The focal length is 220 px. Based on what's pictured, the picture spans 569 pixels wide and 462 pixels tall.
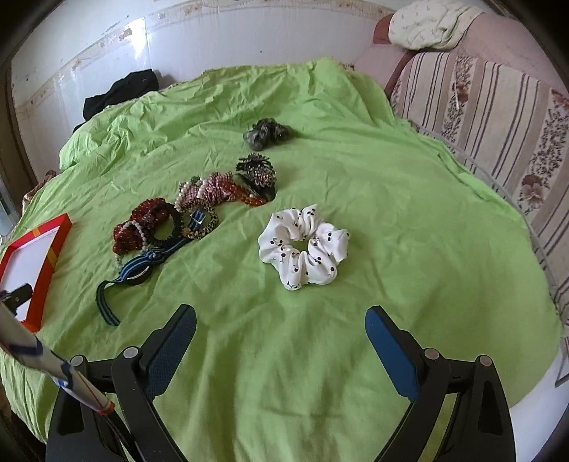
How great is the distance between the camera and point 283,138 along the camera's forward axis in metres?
0.438

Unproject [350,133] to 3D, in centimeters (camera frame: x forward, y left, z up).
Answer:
(42.1, -15.4, 24.9)

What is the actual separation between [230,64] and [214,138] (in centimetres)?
46.4

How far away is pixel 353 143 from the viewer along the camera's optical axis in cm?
40.6

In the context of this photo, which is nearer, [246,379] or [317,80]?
[246,379]

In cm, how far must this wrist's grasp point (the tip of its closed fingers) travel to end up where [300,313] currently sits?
5.6

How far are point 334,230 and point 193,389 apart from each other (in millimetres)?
183

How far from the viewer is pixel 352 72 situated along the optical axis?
0.499m

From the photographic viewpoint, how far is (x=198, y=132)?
47.9 centimetres

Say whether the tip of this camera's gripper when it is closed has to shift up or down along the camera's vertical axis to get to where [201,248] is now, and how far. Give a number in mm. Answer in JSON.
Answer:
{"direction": "up", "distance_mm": 32}

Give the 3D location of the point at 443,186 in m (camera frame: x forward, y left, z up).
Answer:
(0.305, -0.295, 0.108)

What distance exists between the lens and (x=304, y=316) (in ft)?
0.578

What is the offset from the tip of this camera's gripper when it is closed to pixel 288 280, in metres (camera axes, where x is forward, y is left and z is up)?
(0.062, -0.006, 0.006)

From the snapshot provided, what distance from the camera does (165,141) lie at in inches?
19.38

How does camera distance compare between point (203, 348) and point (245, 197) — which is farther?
point (245, 197)

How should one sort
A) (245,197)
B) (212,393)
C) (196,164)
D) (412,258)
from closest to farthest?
1. (212,393)
2. (412,258)
3. (245,197)
4. (196,164)

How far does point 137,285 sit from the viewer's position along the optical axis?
207mm

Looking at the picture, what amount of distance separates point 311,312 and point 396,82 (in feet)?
2.342

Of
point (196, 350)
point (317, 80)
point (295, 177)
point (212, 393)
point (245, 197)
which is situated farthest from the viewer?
point (317, 80)

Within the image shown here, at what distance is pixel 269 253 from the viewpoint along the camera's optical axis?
0.213 m

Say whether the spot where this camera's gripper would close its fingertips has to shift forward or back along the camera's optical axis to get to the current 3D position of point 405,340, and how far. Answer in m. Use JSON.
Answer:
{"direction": "back", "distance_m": 0.055}

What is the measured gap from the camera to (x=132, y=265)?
0.210 metres

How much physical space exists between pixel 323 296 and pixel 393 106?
635mm

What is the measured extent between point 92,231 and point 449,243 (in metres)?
0.549

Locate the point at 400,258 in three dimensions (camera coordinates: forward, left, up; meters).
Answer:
(0.213, -0.131, -0.015)

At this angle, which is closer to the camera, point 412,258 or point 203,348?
point 203,348

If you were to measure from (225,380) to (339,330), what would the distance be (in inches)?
3.82
